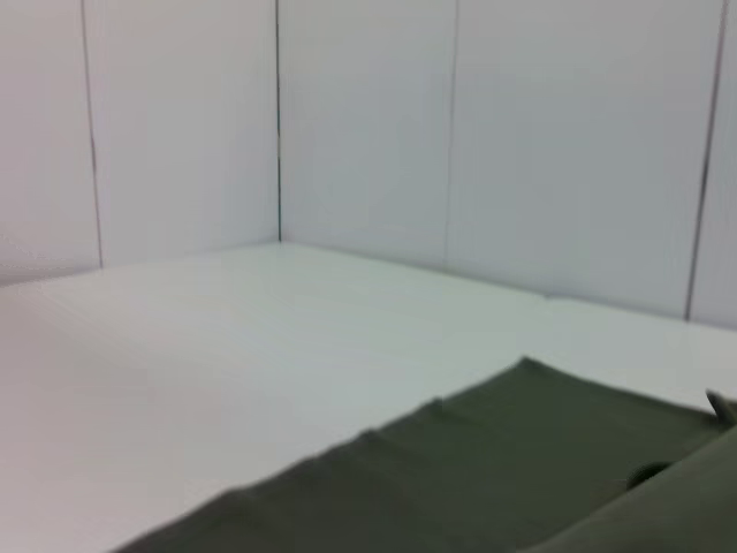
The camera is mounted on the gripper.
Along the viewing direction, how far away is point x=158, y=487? 0.473 m.
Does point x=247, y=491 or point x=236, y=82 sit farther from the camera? Point x=236, y=82.
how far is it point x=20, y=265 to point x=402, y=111 0.630 m.
